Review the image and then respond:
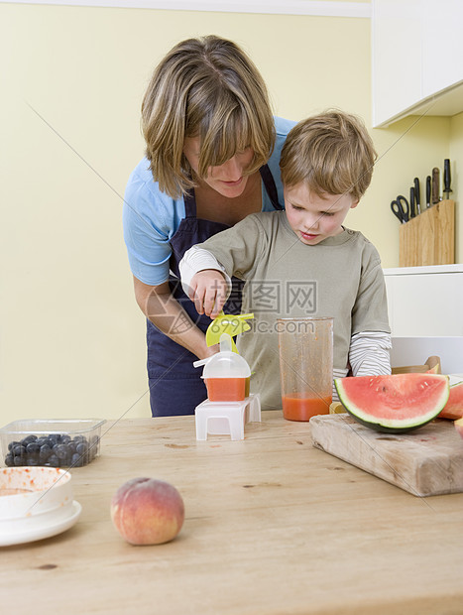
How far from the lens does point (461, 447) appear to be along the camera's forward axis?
0.76 meters

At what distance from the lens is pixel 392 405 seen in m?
0.89

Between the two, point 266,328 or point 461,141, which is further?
point 461,141

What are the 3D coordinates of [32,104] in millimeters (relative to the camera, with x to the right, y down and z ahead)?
(-906, -922, 2785)

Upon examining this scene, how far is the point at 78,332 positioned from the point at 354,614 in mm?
2542

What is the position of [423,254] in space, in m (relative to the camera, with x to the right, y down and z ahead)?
(0.92, -0.25, 2.92)

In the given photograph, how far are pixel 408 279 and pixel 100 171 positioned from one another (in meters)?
1.49

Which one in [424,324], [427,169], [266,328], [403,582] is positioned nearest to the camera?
[403,582]

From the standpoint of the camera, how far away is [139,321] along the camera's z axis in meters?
2.90

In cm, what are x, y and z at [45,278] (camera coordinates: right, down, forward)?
(-87, -14, 285)

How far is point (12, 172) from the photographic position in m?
2.80

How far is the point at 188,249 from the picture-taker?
1462 mm

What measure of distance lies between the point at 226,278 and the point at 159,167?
0.92ft

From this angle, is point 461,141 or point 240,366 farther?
point 461,141

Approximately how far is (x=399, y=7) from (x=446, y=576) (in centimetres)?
286

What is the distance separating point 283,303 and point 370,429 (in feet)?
1.97

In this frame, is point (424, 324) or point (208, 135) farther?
point (424, 324)

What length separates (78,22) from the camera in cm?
279

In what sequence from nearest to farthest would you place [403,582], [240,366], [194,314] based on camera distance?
[403,582], [240,366], [194,314]

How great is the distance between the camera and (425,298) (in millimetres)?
2598

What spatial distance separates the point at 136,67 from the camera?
112 inches

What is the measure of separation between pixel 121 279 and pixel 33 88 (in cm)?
95

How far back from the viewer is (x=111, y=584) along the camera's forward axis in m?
0.50
